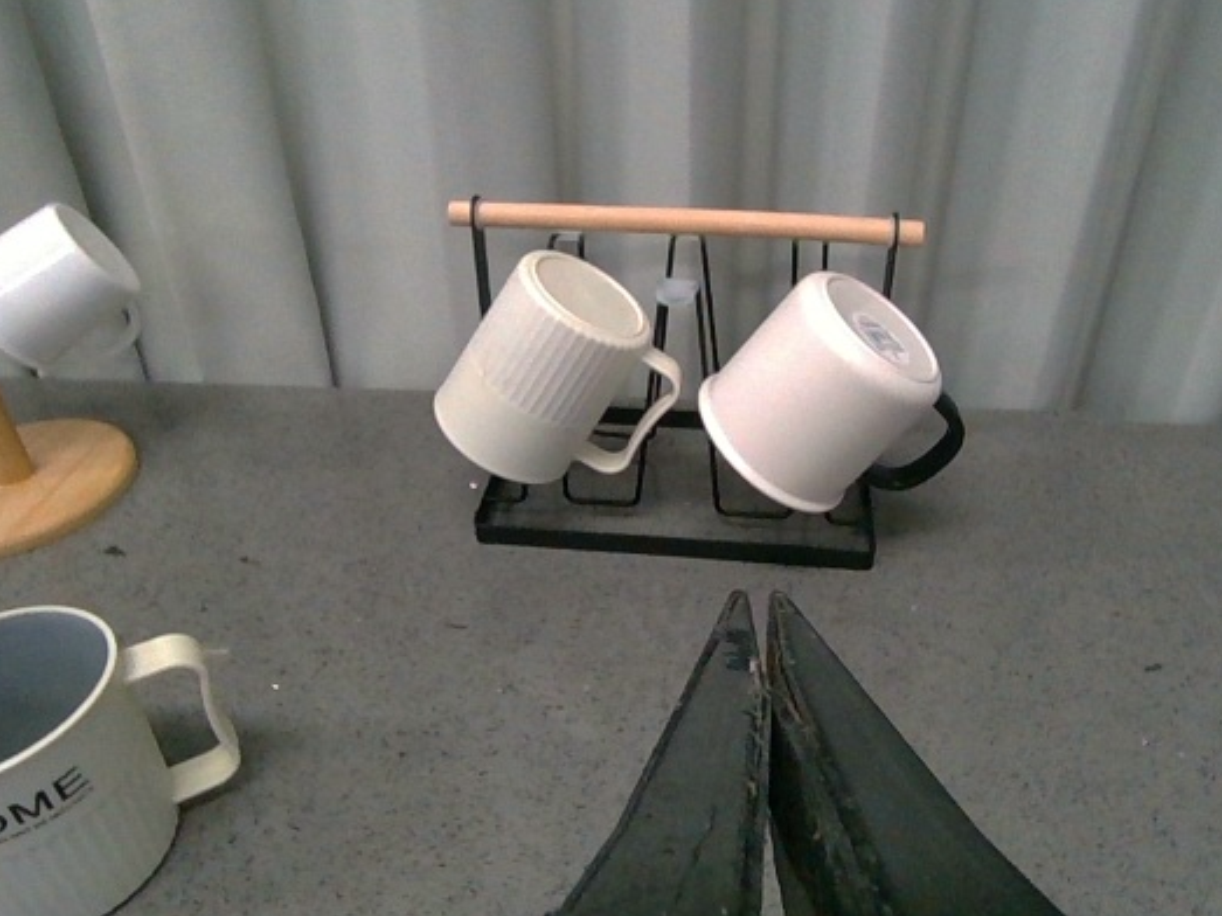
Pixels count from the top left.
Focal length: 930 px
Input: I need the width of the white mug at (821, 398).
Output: 4.4 inches
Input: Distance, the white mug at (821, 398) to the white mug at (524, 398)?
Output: 5.6 inches
